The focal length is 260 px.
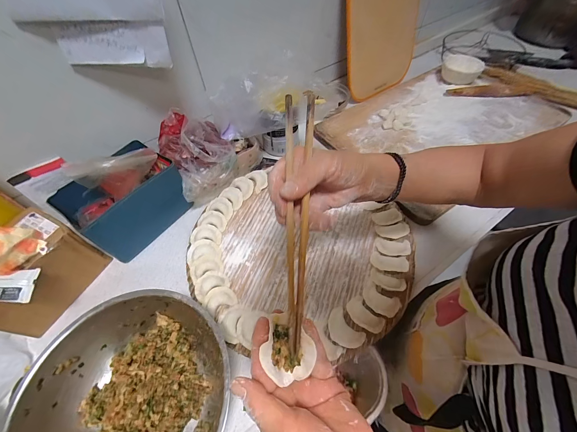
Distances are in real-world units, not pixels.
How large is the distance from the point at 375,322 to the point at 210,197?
0.433 meters

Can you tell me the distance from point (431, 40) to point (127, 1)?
43.07 inches

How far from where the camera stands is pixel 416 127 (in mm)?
700

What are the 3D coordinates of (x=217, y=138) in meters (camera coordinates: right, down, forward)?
(-0.163, -0.176, 0.589)

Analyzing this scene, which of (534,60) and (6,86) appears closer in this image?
(6,86)

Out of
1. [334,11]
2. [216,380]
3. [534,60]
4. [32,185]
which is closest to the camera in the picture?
[216,380]

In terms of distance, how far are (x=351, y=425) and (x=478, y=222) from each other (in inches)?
20.53

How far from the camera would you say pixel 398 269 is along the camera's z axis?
1.486ft

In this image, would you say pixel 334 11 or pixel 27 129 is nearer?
pixel 27 129

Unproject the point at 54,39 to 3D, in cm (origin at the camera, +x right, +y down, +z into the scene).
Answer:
(-36.8, -27.7, 40.5)

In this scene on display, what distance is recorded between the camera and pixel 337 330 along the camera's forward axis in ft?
1.357

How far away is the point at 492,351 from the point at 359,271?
0.255 metres

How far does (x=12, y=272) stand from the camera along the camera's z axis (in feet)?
1.259

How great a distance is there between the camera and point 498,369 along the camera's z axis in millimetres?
218

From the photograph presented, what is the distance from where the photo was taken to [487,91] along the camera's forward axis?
76.1 centimetres

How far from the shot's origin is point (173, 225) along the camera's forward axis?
57.4 cm

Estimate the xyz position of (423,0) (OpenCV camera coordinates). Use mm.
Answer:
(434, -690, 827)

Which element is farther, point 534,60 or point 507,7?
point 507,7

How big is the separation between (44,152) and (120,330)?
1.250ft

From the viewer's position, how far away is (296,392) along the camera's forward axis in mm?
217

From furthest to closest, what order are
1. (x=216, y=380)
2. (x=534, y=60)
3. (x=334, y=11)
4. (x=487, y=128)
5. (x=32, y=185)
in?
(x=534, y=60), (x=487, y=128), (x=334, y=11), (x=32, y=185), (x=216, y=380)

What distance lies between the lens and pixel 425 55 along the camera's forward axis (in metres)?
1.013

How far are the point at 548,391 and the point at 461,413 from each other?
15.0cm
